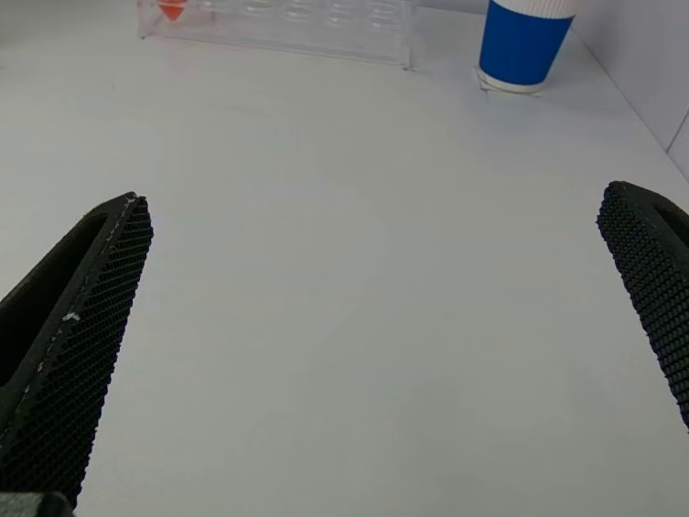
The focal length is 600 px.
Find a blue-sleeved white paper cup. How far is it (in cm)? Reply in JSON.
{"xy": [530, 9], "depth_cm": 45.4}
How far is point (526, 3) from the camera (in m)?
0.452
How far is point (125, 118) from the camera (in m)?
0.406
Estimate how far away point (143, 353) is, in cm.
25.7
